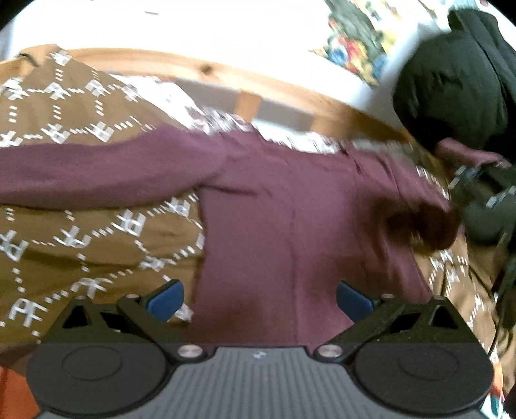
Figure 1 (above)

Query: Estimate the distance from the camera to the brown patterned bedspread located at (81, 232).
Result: about 20.5 cm
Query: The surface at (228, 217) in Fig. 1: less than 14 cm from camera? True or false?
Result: false
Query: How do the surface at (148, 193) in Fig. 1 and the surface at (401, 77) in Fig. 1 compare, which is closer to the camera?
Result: the surface at (148, 193) in Fig. 1
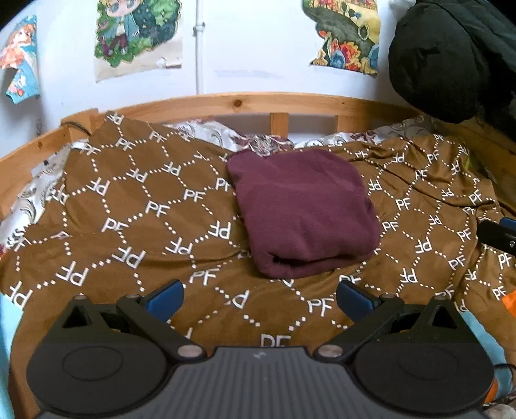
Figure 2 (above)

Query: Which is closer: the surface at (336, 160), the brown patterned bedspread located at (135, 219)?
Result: the brown patterned bedspread located at (135, 219)
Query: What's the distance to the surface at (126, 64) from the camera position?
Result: about 47.3 cm
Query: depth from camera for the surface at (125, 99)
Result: about 52.6 cm
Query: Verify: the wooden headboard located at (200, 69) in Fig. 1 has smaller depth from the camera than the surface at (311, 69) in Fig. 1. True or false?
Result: true
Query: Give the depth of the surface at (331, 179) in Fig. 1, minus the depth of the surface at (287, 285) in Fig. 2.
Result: 12.2 cm
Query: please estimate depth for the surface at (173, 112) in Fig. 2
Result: about 52.5 cm
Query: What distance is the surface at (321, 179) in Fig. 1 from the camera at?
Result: about 40.1 cm
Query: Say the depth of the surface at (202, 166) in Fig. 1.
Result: about 32.7 cm
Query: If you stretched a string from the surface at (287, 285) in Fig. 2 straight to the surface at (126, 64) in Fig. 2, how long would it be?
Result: about 67.5 cm
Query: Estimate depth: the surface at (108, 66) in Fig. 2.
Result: about 45.8 cm
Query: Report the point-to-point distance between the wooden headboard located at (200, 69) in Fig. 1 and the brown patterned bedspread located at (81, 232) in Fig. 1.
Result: about 39.2 cm
